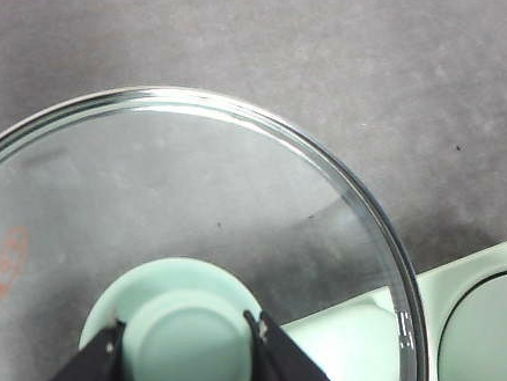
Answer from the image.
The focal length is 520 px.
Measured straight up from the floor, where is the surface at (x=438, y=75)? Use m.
0.000
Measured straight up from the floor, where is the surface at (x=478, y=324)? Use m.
0.082
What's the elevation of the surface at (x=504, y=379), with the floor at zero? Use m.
0.116
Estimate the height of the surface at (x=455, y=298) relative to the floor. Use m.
0.055
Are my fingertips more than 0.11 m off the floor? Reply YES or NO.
YES
